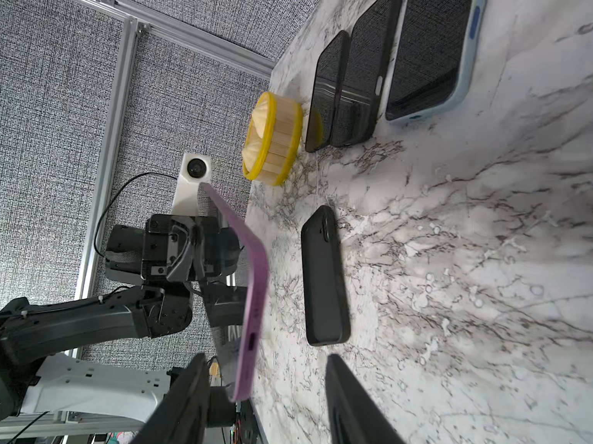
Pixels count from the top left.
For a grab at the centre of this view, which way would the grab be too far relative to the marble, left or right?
Left.

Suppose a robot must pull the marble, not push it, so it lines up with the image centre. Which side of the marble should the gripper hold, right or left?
Left.

